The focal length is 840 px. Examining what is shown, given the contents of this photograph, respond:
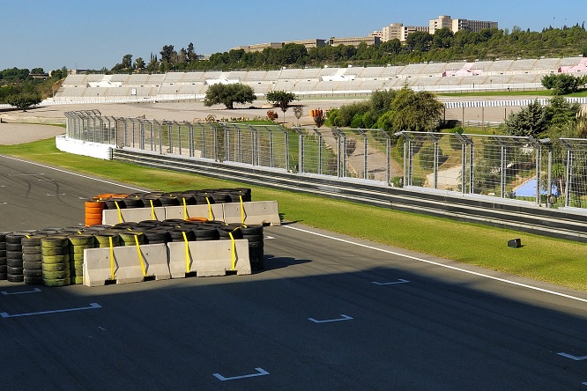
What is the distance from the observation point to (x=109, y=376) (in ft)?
29.5

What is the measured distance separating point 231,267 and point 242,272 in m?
0.23

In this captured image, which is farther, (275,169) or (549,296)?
(275,169)

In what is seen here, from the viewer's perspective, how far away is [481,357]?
9.74 meters

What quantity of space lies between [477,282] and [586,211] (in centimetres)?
522

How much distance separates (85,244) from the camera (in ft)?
46.5

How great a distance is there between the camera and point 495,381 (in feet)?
29.0

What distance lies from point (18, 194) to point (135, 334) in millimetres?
18759

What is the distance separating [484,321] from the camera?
11445mm

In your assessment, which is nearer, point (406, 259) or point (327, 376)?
point (327, 376)

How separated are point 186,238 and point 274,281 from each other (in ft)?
5.70

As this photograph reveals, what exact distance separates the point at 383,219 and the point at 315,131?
6.54 metres

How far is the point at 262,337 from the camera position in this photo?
10633 mm

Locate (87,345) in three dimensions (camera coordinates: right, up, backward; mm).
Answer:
(-2521, -1841, -10250)

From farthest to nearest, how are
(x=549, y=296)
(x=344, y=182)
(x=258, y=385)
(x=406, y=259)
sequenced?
(x=344, y=182) → (x=406, y=259) → (x=549, y=296) → (x=258, y=385)

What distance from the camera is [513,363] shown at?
953 centimetres

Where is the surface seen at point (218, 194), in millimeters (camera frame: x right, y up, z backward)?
(-1874, 33, -20812)

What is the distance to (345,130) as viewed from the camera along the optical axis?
27453mm

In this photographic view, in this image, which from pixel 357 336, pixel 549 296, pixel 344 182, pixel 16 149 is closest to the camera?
pixel 357 336

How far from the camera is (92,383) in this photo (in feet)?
28.8

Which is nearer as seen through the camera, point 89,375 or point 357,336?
point 89,375

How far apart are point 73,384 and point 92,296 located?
14.8 ft

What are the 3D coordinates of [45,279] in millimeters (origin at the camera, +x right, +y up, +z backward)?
(-4116, -1396, -13883)
